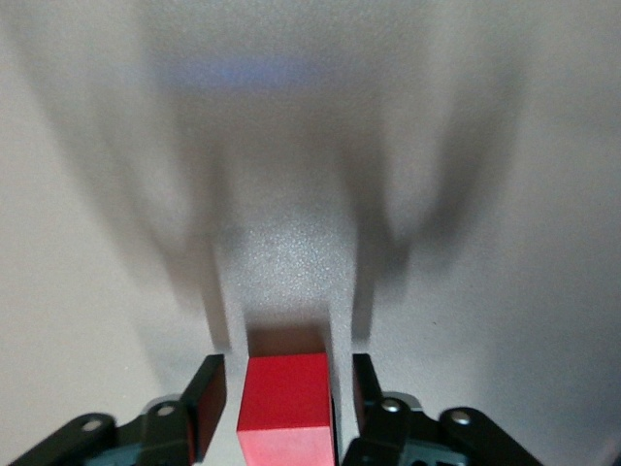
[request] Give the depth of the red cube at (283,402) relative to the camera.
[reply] about 5.6 inches
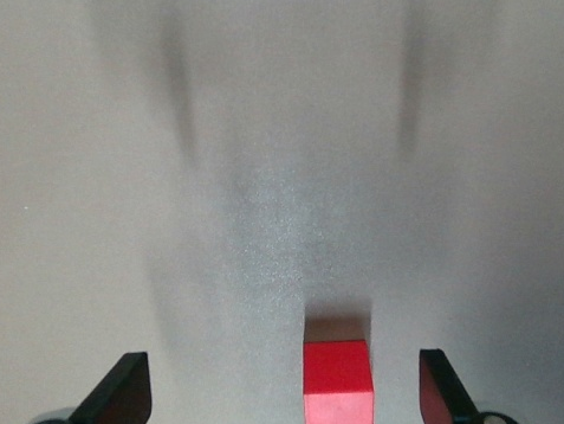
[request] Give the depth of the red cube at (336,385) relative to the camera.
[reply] about 9.0 inches
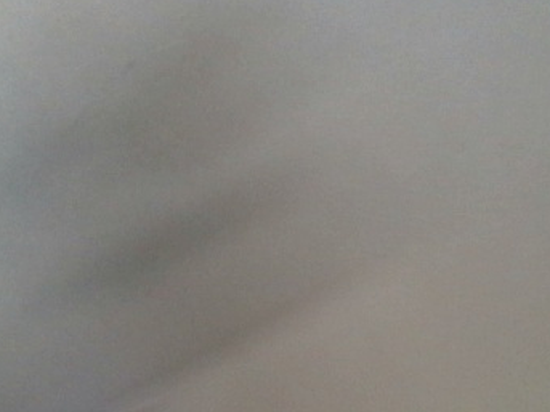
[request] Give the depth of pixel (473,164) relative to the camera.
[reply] about 17.5 inches
